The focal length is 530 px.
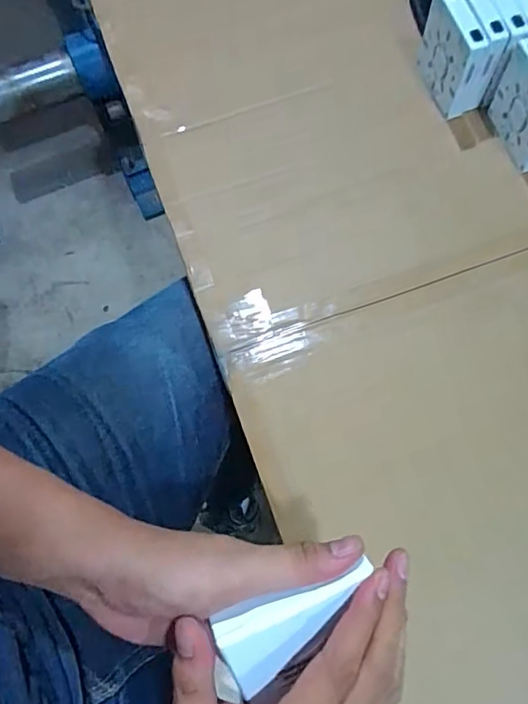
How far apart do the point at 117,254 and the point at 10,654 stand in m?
1.225

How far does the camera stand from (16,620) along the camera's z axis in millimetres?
320

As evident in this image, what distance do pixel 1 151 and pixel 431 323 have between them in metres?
1.580

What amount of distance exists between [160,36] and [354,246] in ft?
1.380

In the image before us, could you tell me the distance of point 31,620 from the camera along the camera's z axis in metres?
0.329

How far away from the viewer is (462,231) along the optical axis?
54.4 cm

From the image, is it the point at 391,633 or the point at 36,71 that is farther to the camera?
the point at 36,71

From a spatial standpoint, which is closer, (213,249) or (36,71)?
(213,249)

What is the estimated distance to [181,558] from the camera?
25.3 centimetres

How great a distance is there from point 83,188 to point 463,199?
1195 mm

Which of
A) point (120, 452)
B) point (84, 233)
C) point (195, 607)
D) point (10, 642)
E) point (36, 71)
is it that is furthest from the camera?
point (84, 233)

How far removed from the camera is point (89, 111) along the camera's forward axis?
1497 millimetres

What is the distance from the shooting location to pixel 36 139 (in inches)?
62.26

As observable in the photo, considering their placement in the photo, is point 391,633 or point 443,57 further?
point 443,57

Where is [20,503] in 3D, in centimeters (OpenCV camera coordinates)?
(-13.3, 8.3, 28.7)

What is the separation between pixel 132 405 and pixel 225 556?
236 millimetres

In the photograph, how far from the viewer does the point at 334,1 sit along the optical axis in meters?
0.732

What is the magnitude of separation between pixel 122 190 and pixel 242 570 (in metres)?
1.395

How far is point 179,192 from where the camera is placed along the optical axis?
57.2cm

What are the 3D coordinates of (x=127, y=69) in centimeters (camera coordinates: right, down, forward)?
(-16.0, -33.0, 65.1)

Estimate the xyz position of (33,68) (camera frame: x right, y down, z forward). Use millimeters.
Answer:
(-537, -658, 1298)

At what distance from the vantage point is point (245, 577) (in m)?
0.245

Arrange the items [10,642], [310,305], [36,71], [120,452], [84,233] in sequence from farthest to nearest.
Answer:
[84,233] → [36,71] → [310,305] → [120,452] → [10,642]
